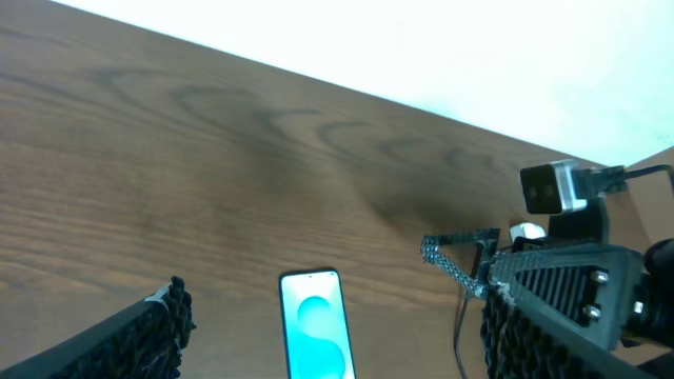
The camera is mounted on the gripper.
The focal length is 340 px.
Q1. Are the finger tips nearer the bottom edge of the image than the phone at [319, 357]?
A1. No

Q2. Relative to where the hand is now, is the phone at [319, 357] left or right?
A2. Left

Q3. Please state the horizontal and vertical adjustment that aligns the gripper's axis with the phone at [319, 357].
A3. 22 millimeters to the left, 262 millimeters down

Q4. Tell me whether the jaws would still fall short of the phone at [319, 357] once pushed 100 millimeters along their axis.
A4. Yes

